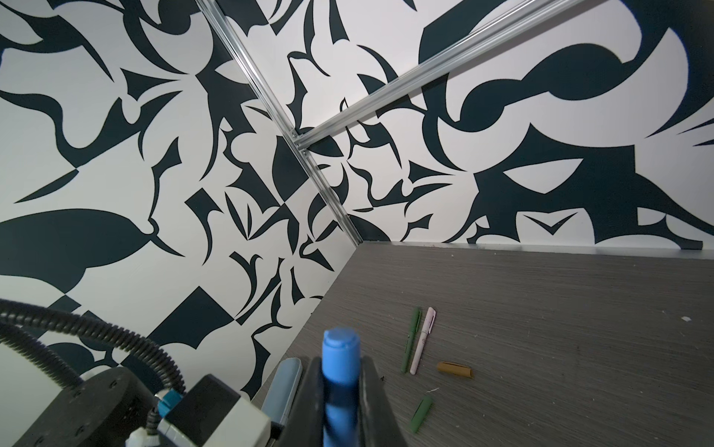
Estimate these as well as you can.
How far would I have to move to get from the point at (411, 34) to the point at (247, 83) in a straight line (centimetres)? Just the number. 50.5
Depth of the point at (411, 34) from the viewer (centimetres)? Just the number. 44.8
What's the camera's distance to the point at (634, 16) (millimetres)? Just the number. 304
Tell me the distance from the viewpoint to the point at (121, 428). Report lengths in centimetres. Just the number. 16.1
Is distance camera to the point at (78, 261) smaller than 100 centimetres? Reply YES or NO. YES
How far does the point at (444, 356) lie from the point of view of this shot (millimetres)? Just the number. 474
